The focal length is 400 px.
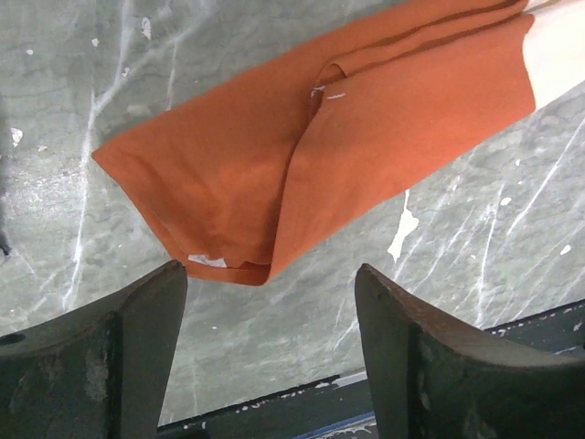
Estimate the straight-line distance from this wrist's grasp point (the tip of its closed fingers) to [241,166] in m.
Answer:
0.059

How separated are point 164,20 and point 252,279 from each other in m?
0.133

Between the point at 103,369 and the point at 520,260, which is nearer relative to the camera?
the point at 103,369

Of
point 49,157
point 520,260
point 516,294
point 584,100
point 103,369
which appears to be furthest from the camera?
point 516,294

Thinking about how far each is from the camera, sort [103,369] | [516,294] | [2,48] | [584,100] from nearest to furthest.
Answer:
[103,369]
[2,48]
[584,100]
[516,294]

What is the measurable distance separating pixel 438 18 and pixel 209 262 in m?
0.164

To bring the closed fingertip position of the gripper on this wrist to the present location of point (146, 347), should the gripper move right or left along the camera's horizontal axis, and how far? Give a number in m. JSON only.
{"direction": "left", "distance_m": 0.030}

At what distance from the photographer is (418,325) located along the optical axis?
0.086m

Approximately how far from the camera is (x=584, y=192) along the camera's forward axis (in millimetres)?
304

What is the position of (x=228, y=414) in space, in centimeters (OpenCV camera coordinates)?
(-4.7, 14.4, 28.7)

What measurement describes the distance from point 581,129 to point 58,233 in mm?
324

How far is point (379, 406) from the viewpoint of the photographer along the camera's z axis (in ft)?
0.365

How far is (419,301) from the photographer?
0.105 metres

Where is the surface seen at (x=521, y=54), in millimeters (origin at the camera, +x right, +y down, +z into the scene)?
(119, -86, 206)

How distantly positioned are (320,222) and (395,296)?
107 millimetres

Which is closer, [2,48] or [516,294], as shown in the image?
[2,48]

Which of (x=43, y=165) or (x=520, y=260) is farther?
(x=520, y=260)

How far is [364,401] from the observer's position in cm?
34.1

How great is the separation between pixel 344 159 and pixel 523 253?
20.5cm

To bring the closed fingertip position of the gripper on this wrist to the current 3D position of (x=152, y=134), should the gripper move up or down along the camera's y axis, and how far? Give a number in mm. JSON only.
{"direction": "up", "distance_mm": 53}

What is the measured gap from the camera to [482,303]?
0.331 meters

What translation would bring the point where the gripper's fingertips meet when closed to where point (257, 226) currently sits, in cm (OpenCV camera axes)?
(-1.0, -1.5, 6.0)

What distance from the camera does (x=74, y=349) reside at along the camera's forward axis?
7.0 cm

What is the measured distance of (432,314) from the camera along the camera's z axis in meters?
0.095

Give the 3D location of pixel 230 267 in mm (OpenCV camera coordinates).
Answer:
(-34, 27, 220)

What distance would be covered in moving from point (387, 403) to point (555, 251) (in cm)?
29.9

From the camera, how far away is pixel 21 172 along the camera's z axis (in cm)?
16.2
